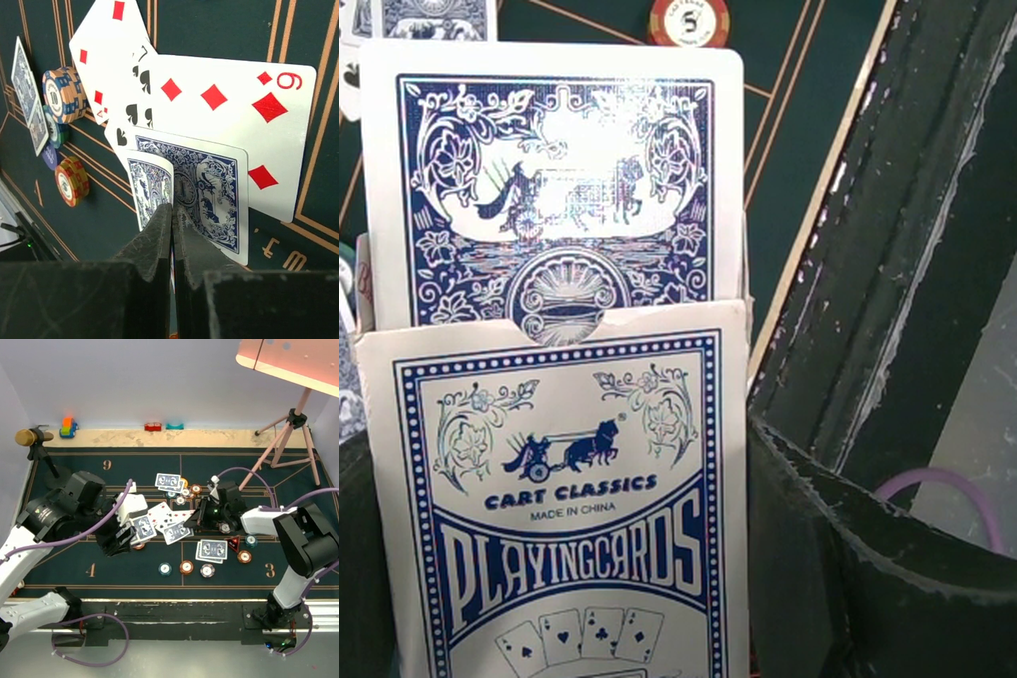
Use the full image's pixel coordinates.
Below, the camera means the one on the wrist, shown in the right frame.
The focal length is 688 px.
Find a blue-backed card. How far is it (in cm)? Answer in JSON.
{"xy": [550, 190], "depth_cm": 11.1}
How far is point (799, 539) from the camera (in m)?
0.090
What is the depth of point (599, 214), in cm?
11.3
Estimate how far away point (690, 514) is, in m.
0.121
